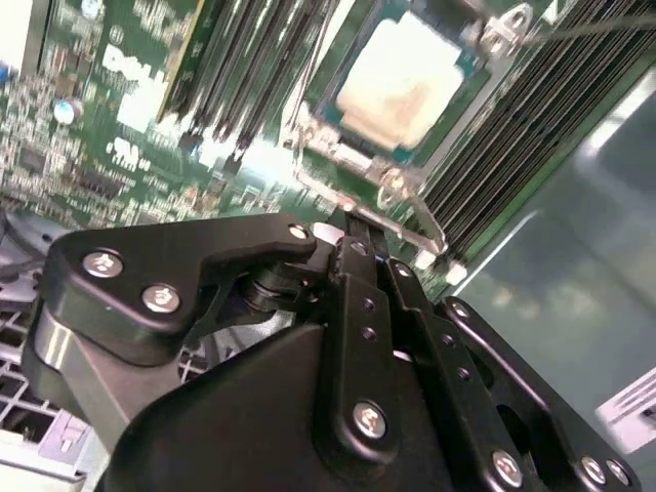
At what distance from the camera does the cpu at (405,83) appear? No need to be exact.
7 inches

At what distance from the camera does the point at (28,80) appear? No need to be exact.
7 inches

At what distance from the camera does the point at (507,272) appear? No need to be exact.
8 inches

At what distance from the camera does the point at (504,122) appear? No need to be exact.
7 inches

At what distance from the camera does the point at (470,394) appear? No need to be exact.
3 inches

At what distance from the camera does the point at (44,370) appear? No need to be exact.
3 inches

